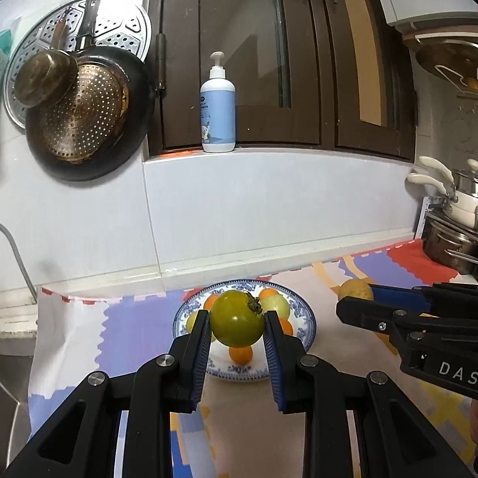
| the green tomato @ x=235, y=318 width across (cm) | 2.6 |
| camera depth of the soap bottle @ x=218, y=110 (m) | 0.323 |
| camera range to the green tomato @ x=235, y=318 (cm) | 10.5 |
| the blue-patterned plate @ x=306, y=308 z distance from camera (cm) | 36.3 |
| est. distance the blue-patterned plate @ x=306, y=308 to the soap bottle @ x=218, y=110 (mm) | 354 |
